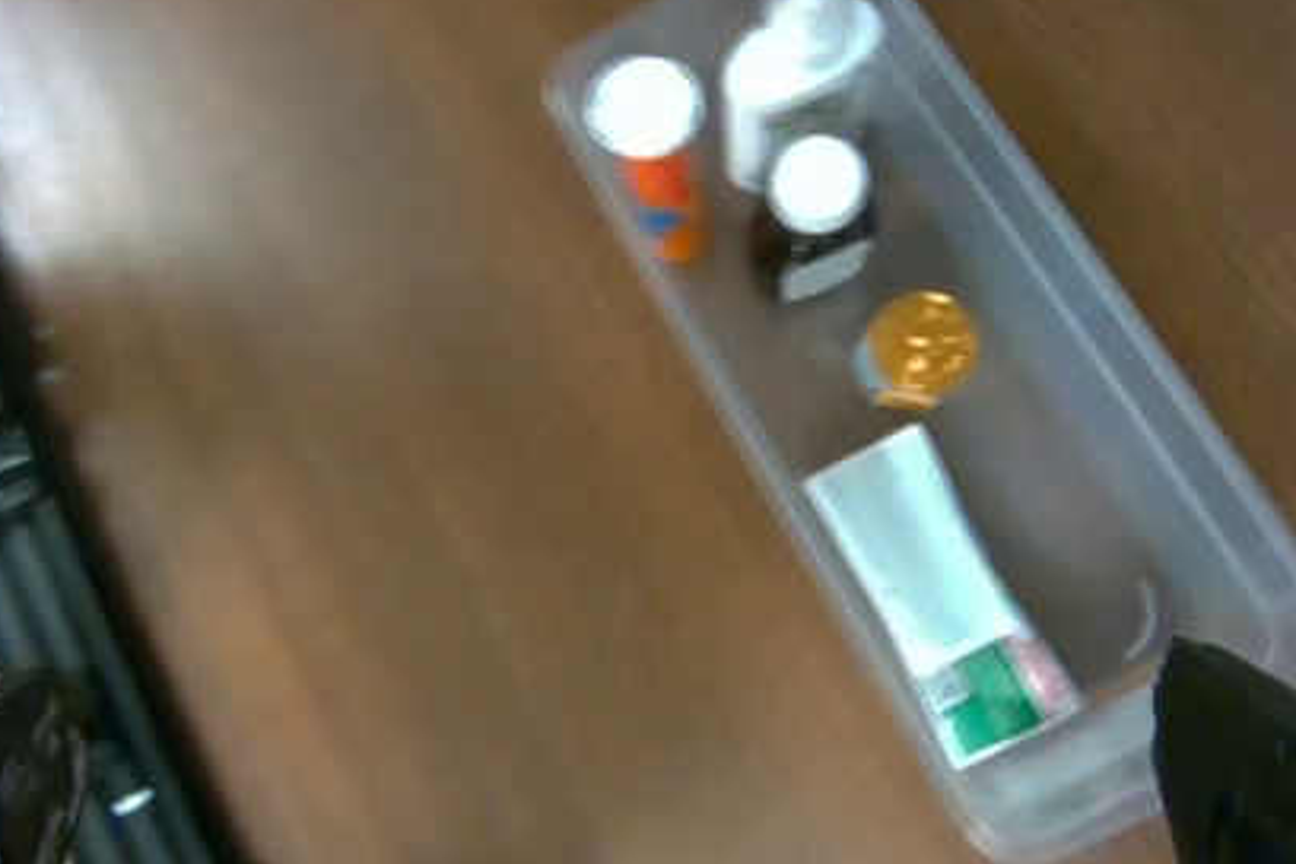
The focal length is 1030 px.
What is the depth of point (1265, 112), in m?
0.450
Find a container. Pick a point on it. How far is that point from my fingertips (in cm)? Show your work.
Where the fingertips would meet: at (576, 721), depth: about 9.5 cm
Container: at (1141, 547), depth: about 41.8 cm
Ahead = object depth - fingertip depth = 41.8 - 9.5 = 32.3 cm
Right of the fingertips: about 23.0 cm
Down from the fingertips: about 4.9 cm
Straight-line distance = sqrt(ahead^2 + right^2 + down^2) = sqrt(32.3^2 + 23.0^2 + 4.9^2) = 40.0 cm
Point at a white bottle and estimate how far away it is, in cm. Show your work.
Pixel: (795, 71)
Opposite edges: (730, 47), (870, 75)
Apparent span = sqrt((870 - 730)^2 + (75 - 47)^2) = 143 px
Physical span: about 5.3 cm
Depth = focal length * physical span / apparent span = 1030 * 5.3 / 143 = 38.2 cm
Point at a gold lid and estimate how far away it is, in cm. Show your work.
Pixel: (922, 331)
Opposite edges: (922, 293), (922, 408)
Apparent span = 408 - 293 = 115 px
Physical span: about 4.6 cm
Depth = focal length * physical span / apparent span = 1030 * 4.6 / 115 = 41.2 cm
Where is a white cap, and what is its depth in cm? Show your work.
Pixel: (817, 192)
Opposite edges: (770, 185), (868, 185)
Apparent span = 868 - 770 = 98 px
Physical span: about 3.3 cm
Depth = focal length * physical span / apparent span = 1030 * 3.3 / 98 = 34.7 cm
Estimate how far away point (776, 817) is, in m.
0.416
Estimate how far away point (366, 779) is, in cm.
44.3
